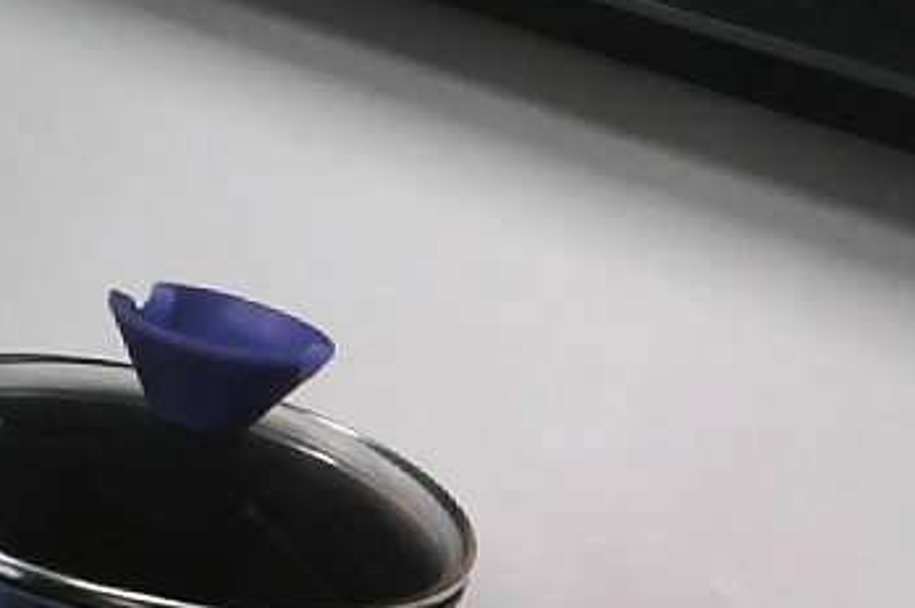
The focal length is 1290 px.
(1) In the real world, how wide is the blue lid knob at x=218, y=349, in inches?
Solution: Around 1.9 inches.
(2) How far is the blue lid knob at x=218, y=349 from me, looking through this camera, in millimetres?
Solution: Around 339 millimetres.
